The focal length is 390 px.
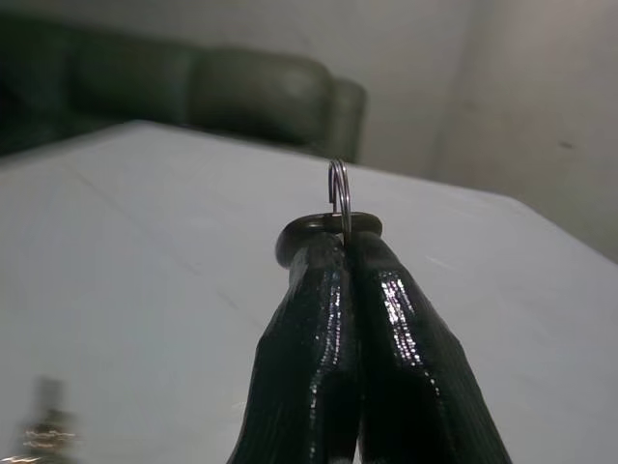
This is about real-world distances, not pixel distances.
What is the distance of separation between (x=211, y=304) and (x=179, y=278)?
1.62 inches

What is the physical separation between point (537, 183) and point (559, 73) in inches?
10.11

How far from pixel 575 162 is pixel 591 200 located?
9.2cm

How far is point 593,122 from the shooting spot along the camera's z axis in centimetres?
79.5

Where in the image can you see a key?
[327,231]

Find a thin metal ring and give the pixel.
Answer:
(340, 193)

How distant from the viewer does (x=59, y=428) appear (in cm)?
17.4

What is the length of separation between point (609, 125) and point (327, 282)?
0.936 metres

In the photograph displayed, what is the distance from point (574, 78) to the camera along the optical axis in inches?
33.80

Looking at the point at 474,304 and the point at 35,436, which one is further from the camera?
the point at 474,304

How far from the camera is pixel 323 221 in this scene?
0.348 ft

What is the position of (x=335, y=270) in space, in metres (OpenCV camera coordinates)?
(0.005, 0.008, 0.073)

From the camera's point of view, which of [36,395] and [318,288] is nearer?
[318,288]

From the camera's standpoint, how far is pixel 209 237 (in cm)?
38.0

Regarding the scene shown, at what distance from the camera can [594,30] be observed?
82.4 centimetres

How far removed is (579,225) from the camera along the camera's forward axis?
0.794m

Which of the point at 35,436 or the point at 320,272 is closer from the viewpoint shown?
the point at 320,272

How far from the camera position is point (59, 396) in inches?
7.39

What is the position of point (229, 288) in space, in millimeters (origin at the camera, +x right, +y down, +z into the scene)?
(-61, 45, 303)
